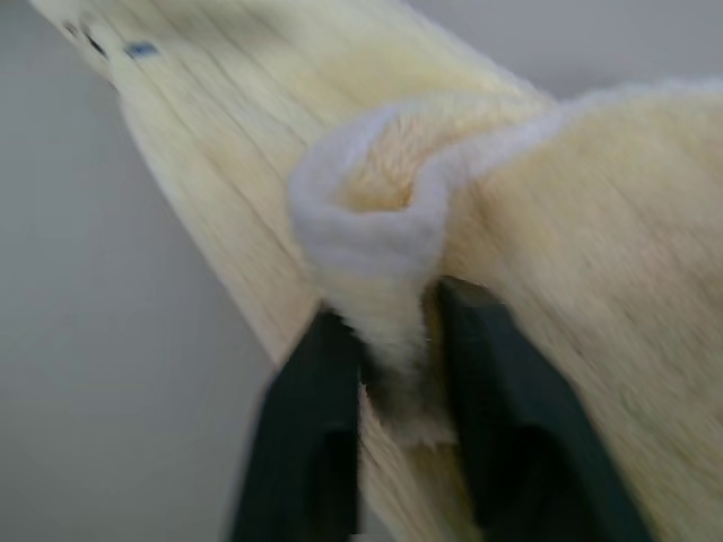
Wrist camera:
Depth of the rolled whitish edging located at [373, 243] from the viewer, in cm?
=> 7.4 centimetres
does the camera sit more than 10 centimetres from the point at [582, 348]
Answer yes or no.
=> No
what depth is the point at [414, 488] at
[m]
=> 0.082 metres
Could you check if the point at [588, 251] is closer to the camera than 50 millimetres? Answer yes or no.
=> No
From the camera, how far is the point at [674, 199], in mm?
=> 93 millimetres
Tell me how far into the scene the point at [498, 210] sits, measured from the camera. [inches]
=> 3.8 inches
